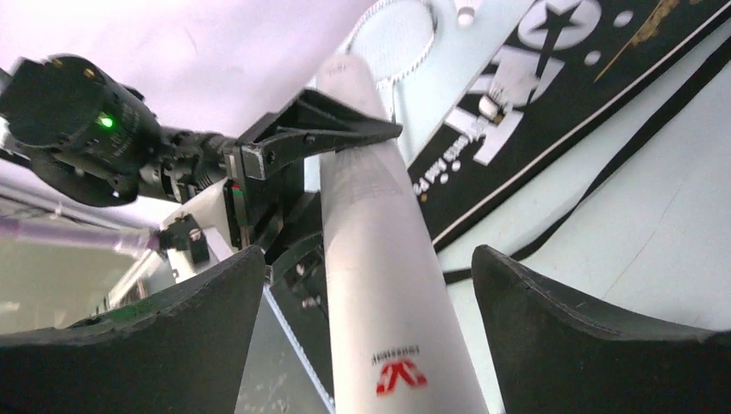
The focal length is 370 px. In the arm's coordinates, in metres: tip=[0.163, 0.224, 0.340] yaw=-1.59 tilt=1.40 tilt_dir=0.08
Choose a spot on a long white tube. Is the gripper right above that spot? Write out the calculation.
Long white tube: pixel (402, 364)
Where the gripper would land: (415, 280)
Offset right in the image ≈ 0.000 m
Offset up in the image ≈ -0.040 m
Image right, in the arm's axes = (cos(yaw), sin(yaw)) = (cos(-1.59), sin(-1.59)) = (-0.019, -1.000)
Image up, in the arm's axes = (-sin(yaw), cos(yaw)) = (1.000, -0.019)
Move = offset right × image right + offset up × image up = 0.000 × (-0.019, -1.000) + (-0.040) × (1.000, -0.019) = (-0.040, 0.001) m
Goal = tip + move = (0.163, 0.224) + (-0.040, 0.001) = (0.123, 0.225) m
Length of the move = √((-0.040)² + 0.001²) = 0.040 m
Lined up (within 0.02 m)? 0.040 ≥ 0.02, so no
